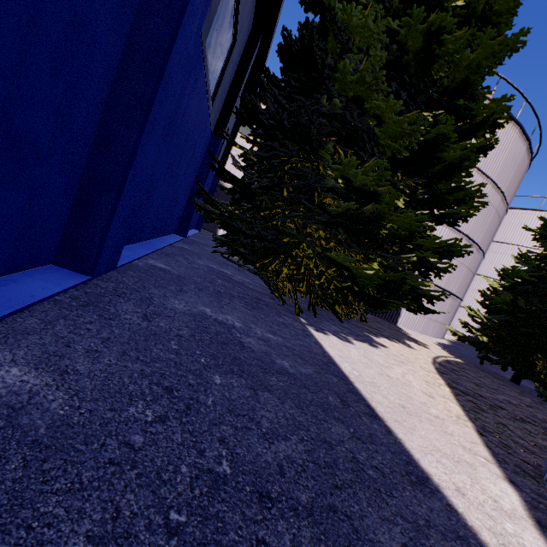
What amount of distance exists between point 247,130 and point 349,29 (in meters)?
26.2

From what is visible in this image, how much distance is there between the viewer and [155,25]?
3.42m

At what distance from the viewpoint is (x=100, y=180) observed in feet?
11.9

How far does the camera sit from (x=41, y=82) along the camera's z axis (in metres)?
2.40

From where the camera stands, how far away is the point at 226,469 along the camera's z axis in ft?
5.76

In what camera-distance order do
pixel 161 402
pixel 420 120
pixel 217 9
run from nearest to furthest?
pixel 161 402
pixel 420 120
pixel 217 9

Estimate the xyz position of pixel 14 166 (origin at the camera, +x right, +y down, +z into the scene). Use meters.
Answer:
(-2.33, -0.96, 2.46)

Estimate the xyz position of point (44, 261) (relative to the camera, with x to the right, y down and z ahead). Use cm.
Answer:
(-292, -16, 349)

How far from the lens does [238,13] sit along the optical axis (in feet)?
28.9

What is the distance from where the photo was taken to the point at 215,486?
5.30 ft

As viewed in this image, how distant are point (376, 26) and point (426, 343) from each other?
11621 mm

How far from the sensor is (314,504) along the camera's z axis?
5.82 ft

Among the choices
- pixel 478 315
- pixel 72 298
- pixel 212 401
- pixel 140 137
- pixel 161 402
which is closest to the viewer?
pixel 161 402

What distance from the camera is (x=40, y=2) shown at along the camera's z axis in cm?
211

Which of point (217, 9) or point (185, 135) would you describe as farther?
point (185, 135)

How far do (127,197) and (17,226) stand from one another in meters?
1.44

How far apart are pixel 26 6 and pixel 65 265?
8.92ft

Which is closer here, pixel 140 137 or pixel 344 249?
pixel 140 137

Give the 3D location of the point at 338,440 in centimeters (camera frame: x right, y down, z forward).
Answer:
(60, 155, 254)

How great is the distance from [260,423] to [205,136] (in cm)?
1181

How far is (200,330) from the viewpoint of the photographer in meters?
3.69

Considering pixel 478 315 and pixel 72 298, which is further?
pixel 478 315

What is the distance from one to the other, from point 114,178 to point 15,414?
3014 mm
